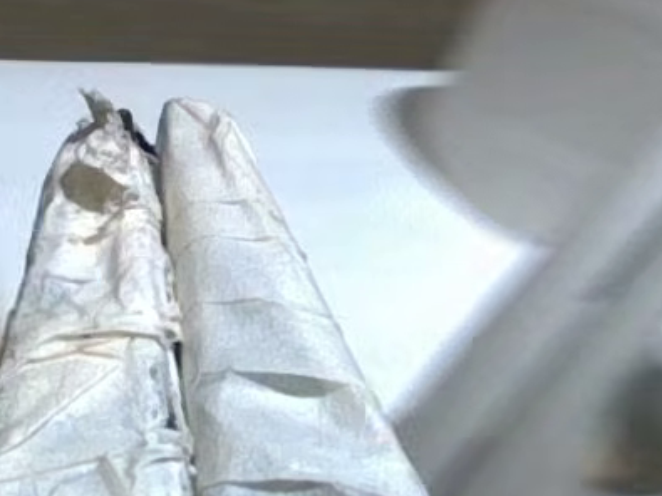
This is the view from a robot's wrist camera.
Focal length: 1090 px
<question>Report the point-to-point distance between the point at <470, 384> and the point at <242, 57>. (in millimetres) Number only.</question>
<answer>315</answer>
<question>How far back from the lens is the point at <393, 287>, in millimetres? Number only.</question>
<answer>298</answer>
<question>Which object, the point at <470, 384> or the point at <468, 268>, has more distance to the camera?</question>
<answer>point at <468, 268></answer>
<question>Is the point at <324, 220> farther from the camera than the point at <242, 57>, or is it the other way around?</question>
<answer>point at <242, 57></answer>
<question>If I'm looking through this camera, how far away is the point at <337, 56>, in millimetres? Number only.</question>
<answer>542</answer>
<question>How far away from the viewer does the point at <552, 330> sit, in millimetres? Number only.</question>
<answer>223</answer>
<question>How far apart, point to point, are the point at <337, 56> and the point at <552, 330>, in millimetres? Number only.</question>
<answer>341</answer>
